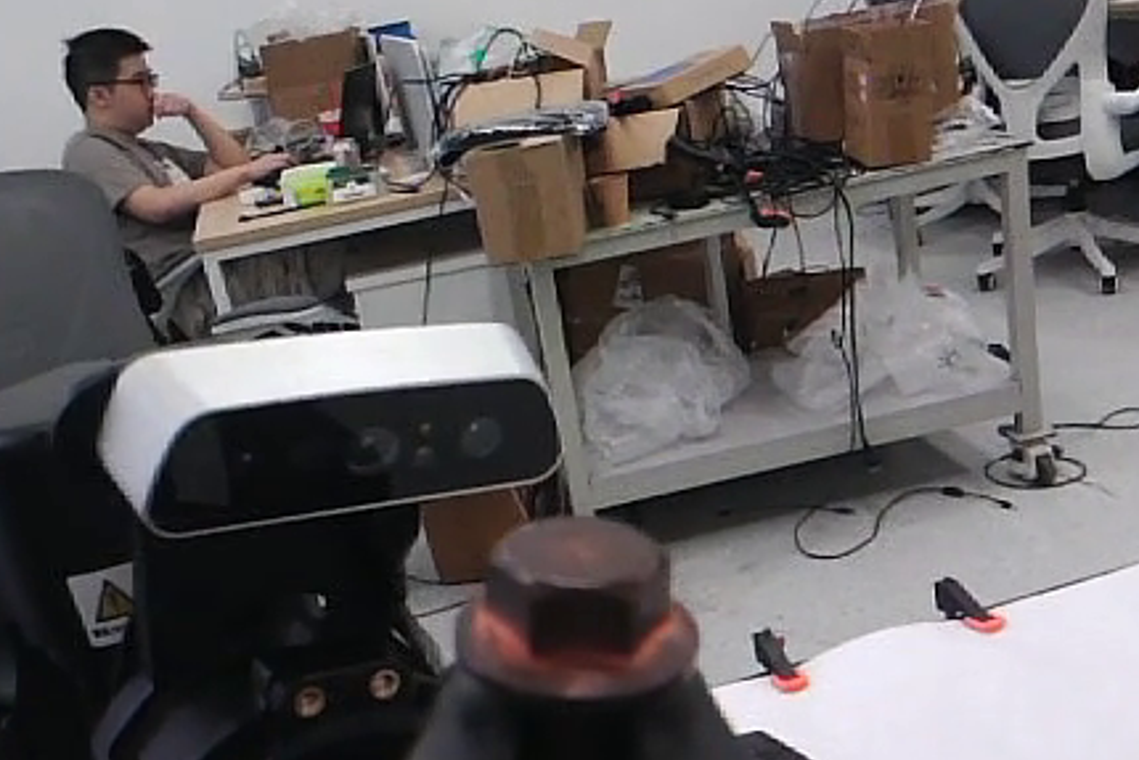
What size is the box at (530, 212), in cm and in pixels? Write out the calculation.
True span ≈ 19.7 cm
Endpoints: (521, 142), (536, 257)
Span in the image = sqrt((536 - 521)^2 + (257 - 142)^2) = 116 px
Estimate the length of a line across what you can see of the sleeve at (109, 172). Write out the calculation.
True span ≈ 20.1 cm
Endpoints: (73, 144), (131, 189)
Span in the image = sqrt((131 - 73)^2 + (189 - 144)^2) = 73 px
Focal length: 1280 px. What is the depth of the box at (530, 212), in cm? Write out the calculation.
Distance from the camera = focal length * true span / span in the image = 1280 * 19.7 / 116 = 217.4 cm
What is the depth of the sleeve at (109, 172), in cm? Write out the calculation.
Distance from the camera = focal length * true span / span in the image = 1280 * 20.1 / 73 = 352.4 cm
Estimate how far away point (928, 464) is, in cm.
278.0
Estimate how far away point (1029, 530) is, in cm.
242.8
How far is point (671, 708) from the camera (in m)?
0.102
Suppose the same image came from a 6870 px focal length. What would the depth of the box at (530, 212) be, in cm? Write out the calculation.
Distance from the camera = focal length * true span / span in the image = 6870 * 19.7 / 116 = 1166.7 cm
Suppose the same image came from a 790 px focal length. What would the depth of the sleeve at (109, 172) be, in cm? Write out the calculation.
Distance from the camera = focal length * true span / span in the image = 790 * 20.1 / 73 = 217.5 cm
